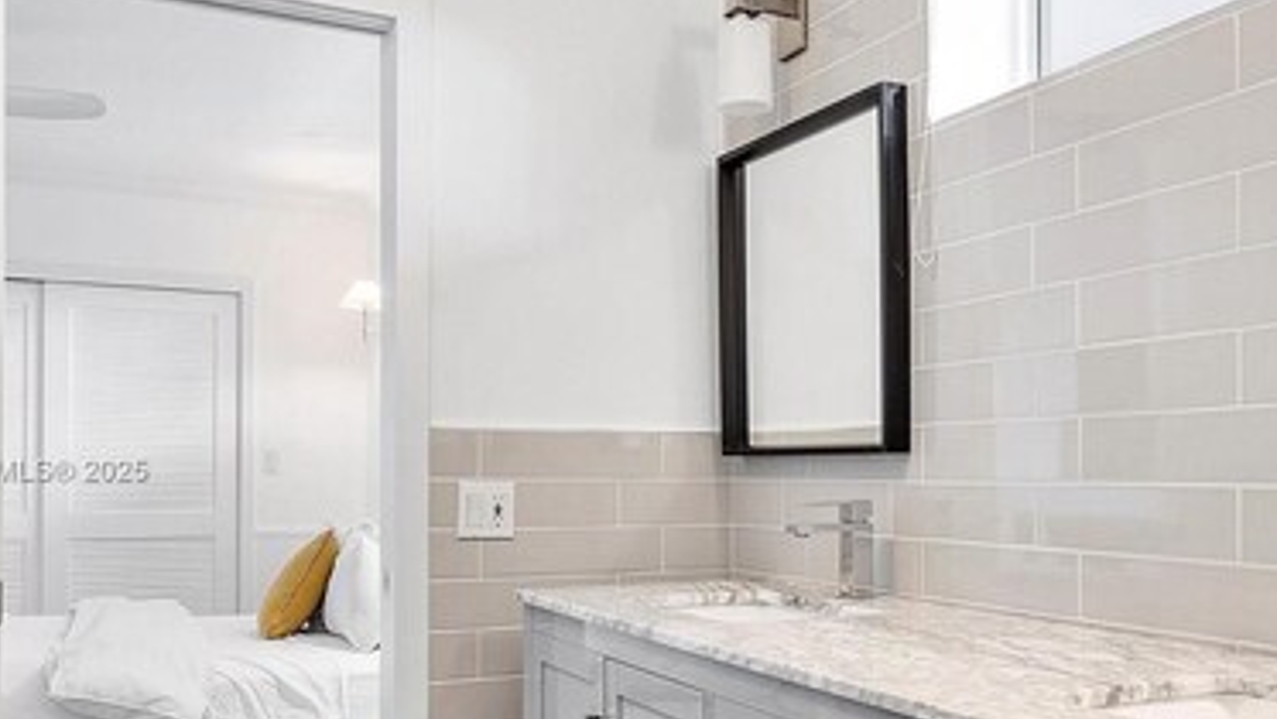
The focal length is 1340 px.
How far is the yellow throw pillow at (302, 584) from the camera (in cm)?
477.0
